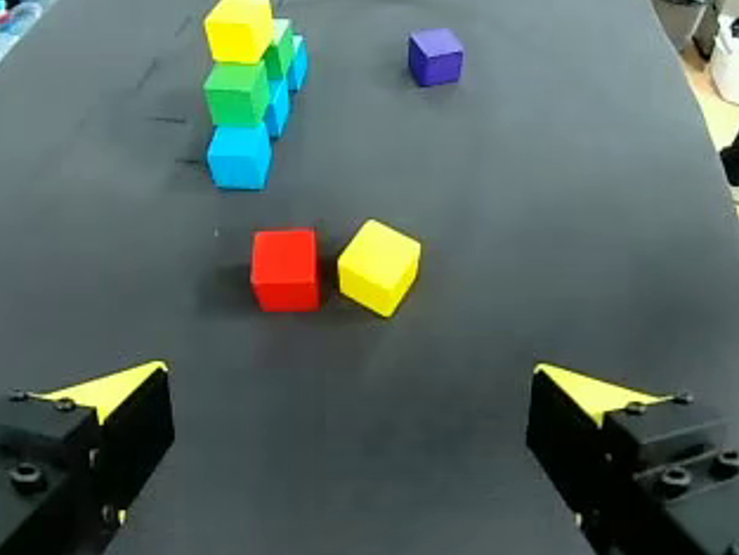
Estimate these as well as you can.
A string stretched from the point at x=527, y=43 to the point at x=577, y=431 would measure 37.9 centimeters.
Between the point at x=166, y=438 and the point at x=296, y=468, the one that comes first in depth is the point at x=166, y=438.
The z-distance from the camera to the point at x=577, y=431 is 8.6 centimeters.
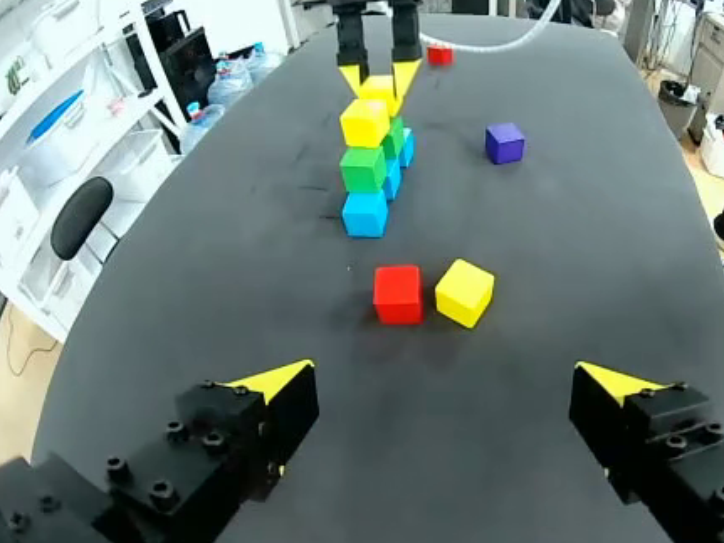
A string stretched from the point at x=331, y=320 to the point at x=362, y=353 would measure 3.8 centimeters.
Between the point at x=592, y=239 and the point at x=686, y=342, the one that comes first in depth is the point at x=686, y=342.
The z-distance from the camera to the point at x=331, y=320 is 27.4 centimeters.
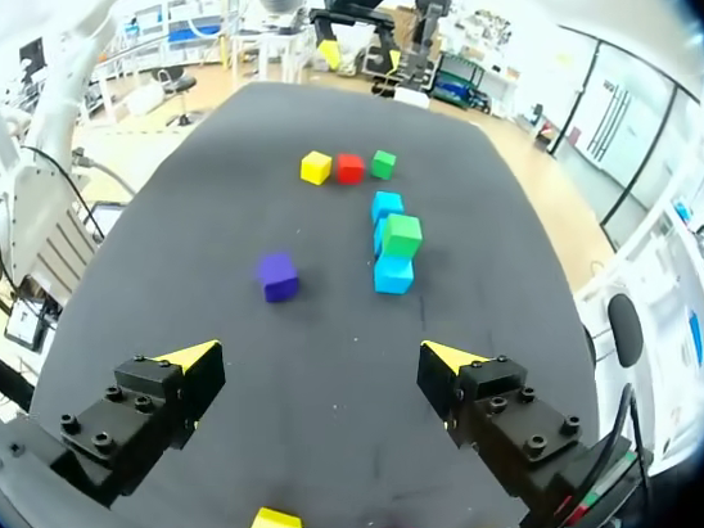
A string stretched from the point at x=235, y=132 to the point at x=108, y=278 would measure 32.4 centimeters.
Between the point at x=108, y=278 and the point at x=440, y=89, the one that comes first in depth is the point at x=108, y=278.
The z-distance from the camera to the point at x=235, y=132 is 40.4 centimeters.
